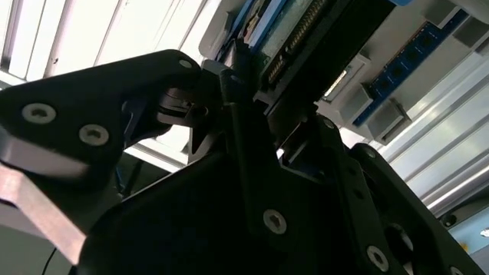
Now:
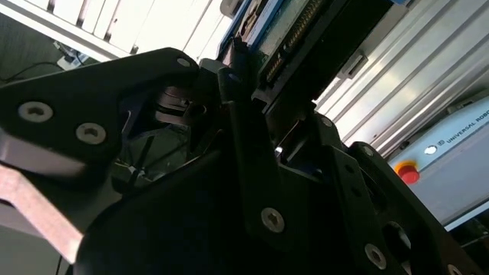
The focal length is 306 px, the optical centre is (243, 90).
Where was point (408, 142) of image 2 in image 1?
[455, 217]
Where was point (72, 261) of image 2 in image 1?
on the gripper
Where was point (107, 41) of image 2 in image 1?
hidden
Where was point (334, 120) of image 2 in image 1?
hidden
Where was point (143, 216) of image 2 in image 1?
on the gripper
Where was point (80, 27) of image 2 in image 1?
[6, 70]
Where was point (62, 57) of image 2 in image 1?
hidden
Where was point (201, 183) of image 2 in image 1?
on the gripper
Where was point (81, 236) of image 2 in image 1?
on the gripper
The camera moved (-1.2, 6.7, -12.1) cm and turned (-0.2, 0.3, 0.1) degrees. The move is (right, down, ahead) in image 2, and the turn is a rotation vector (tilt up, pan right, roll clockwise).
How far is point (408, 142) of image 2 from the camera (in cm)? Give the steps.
In image 1: (455, 217)
Lens distortion: small
Without the rotation = (455, 217) rotated by (0.2, -0.3, -0.1) degrees = (453, 215)
Disparity in y = 215 - 142 = 73 px
Pixels from centre = 215 - 90 = 125 px
Depth = (focal length * move down - pixels from centre * move ahead) / disparity = (306 * 6.7 - 125 * (-12.1)) / 73 = (2050.2 - (-1512.5)) / 73 = 3562.7 / 73 = 48.8 cm
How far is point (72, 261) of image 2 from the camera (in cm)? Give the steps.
In image 1: it moves with the camera, so can't triangulate
Depth by eye ≈ 5.9 cm
